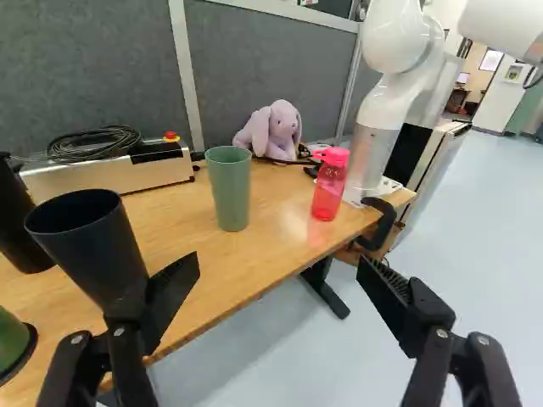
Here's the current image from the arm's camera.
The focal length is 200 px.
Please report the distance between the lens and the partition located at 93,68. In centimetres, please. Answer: 50.5 centimetres.
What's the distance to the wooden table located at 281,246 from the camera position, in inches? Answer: 16.6 inches.
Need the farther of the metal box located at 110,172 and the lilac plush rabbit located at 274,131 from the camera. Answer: The lilac plush rabbit.
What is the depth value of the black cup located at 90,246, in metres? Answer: 0.208 metres.
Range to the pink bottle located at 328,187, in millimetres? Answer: 453 millimetres.
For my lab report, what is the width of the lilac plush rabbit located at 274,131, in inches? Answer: 8.4 inches.
